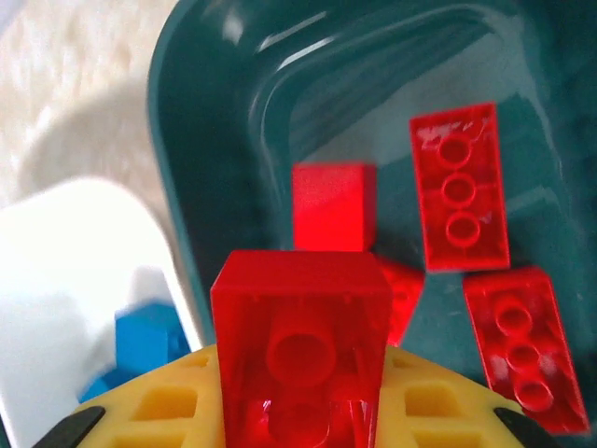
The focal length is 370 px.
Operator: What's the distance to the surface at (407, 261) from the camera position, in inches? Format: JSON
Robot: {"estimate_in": 7.1}
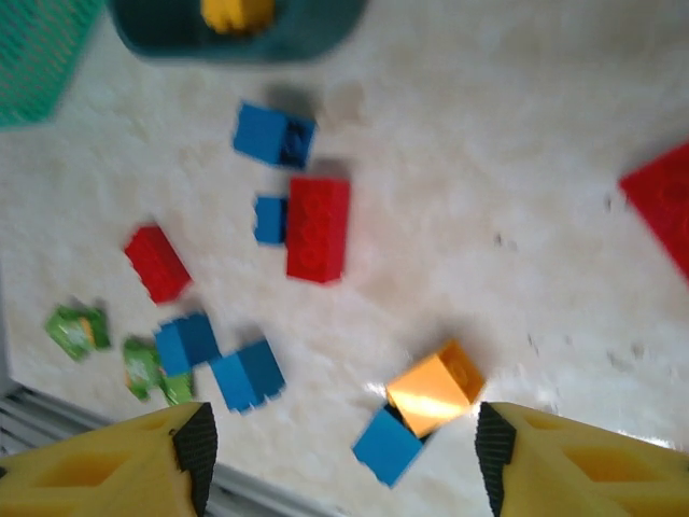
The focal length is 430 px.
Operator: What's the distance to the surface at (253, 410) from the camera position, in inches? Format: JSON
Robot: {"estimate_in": 13.1}
